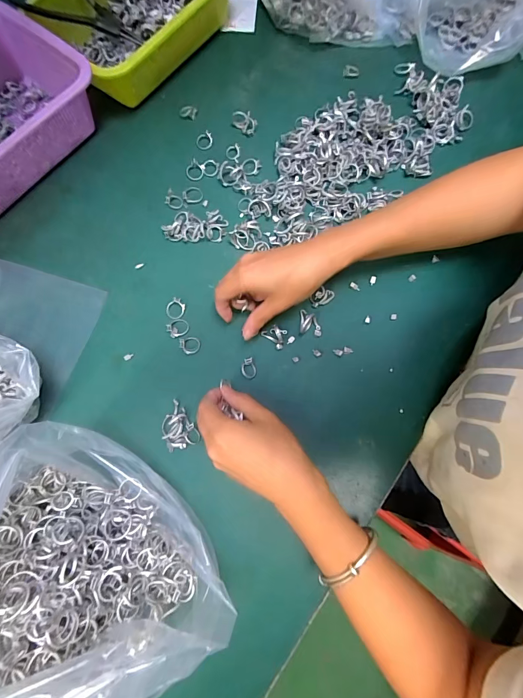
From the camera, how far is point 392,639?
0.868 ft

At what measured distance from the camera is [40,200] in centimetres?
45.5

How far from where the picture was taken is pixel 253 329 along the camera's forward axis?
350 millimetres

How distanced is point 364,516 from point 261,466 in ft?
0.450

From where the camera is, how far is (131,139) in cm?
46.4

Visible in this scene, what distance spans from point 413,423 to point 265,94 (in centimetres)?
49.0

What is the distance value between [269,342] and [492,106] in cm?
43.9

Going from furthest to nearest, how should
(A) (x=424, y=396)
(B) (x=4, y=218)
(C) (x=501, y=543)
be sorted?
(B) (x=4, y=218) → (A) (x=424, y=396) → (C) (x=501, y=543)

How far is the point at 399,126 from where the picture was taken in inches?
16.71

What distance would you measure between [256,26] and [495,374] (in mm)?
620

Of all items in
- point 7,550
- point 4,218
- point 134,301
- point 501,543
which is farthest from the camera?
point 4,218

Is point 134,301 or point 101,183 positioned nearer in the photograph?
point 134,301

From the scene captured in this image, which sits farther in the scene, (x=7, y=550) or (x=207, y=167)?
(x=207, y=167)

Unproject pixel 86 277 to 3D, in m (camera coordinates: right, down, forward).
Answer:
(-0.214, -0.087, 0.411)

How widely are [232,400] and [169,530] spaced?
12.6 cm

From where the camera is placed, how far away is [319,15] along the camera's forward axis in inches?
19.13

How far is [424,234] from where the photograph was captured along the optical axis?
315mm

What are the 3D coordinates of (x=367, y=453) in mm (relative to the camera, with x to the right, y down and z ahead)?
(108, 107, 349)

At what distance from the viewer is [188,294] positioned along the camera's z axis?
40.2 cm

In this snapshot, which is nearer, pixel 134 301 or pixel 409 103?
pixel 134 301

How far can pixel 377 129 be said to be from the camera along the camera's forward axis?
1.390 ft

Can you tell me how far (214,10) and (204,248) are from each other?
1.231 feet

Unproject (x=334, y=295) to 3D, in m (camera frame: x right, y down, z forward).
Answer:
(0.084, -0.062, 0.387)
